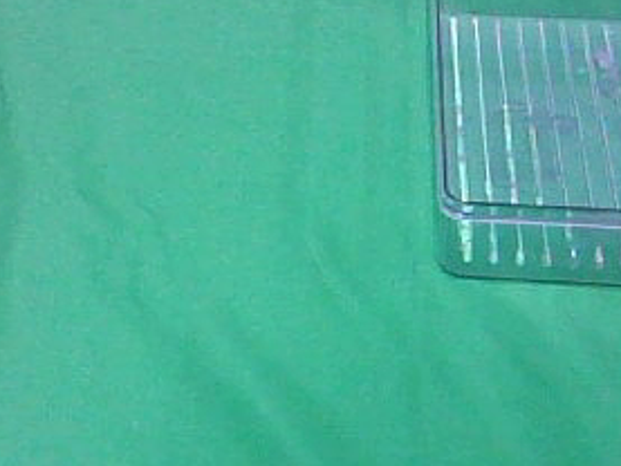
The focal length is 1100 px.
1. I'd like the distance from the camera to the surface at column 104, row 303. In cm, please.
44.3 centimetres
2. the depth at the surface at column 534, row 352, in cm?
43.7 centimetres
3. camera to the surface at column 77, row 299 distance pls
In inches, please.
17.5 inches
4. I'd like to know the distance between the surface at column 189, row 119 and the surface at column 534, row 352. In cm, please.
19.2 centimetres
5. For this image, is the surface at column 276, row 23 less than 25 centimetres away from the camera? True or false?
False
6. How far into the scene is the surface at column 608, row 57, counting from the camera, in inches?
21.9 inches
